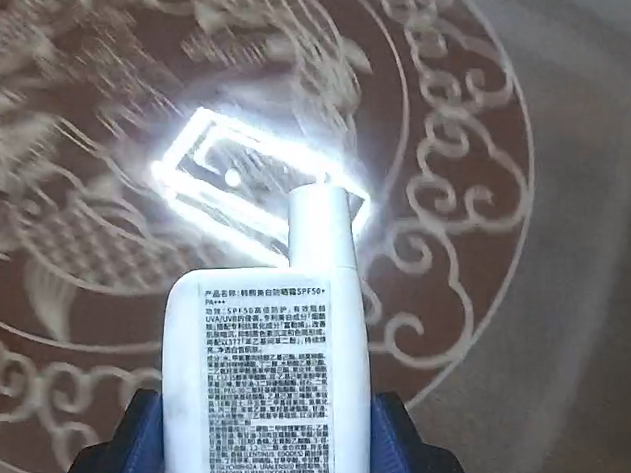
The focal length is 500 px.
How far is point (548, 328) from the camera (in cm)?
17.5
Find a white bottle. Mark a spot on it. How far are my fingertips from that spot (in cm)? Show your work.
Where the fingertips would meet: at (266, 414), depth ≈ 12.9 cm
White bottle: at (269, 390), depth ≈ 11.2 cm
Forward = object depth - fingertip depth = 11.2 - 12.9 = -1.7 cm
Right of the fingertips ≈ 0.1 cm
Down from the fingertips ≈ -1.1 cm
Total distance = √(forward² + right² + down²) = √((-1.7)² + 0.1² + (-1.1)²) = 2.0 cm
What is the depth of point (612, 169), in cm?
19.2
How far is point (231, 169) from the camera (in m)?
0.206
